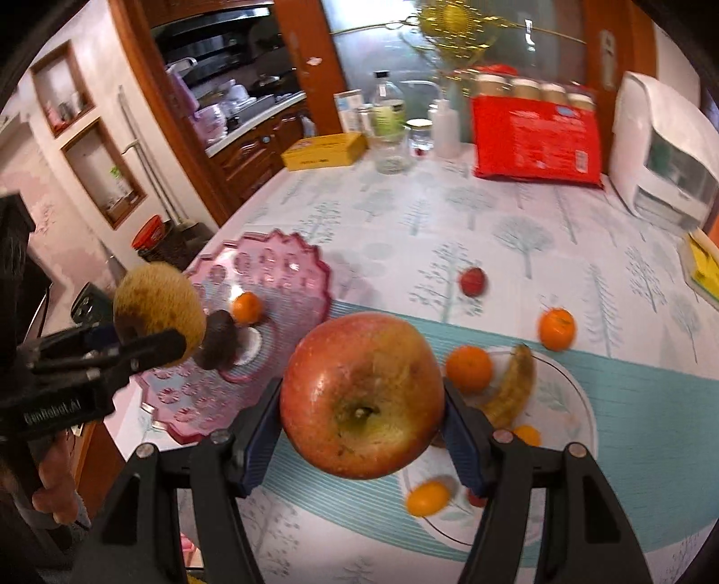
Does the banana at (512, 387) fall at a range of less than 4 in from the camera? Nope.
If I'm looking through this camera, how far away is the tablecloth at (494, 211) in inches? 14.7 in.
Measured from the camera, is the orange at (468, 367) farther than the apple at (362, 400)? Yep.
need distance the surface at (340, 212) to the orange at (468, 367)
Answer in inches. 13.2 in.
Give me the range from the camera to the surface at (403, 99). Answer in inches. 18.5 in.
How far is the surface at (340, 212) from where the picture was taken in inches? 17.5 in.
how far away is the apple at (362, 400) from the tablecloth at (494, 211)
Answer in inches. 15.7 in.
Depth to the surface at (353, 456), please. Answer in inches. 3.3 in.
